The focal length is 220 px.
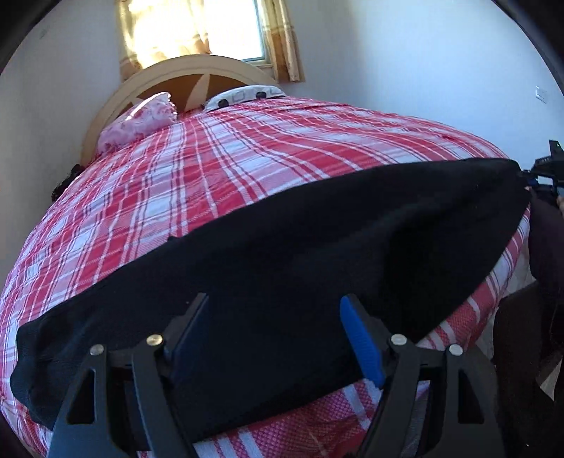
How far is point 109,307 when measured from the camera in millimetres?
138

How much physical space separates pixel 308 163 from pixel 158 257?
0.661ft

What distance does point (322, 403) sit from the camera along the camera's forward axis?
0.10 m

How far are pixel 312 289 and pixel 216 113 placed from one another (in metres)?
1.17

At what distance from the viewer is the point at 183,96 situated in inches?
52.66

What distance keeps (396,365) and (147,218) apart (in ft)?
1.03

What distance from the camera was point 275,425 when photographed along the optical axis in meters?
0.09

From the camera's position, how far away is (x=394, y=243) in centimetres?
14.1

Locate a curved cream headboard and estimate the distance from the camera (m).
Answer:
(197, 69), 1.237 m

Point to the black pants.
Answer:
(282, 254)

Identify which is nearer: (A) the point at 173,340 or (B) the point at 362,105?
(A) the point at 173,340

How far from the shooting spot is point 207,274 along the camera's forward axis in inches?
5.75

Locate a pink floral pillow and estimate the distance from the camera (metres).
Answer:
(141, 122), 0.946 metres

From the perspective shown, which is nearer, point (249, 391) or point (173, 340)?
point (173, 340)

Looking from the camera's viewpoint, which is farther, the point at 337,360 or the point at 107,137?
the point at 107,137

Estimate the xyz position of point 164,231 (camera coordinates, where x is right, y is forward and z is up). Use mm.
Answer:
(-133, 234, 11)

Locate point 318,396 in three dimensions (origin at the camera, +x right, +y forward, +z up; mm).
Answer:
(25, 99, -89)

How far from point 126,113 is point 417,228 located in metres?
1.58

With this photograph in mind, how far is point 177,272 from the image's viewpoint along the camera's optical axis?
150 mm

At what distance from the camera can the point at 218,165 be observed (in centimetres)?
36.1

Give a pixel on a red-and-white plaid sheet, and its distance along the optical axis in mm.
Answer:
[247, 159], 346 mm
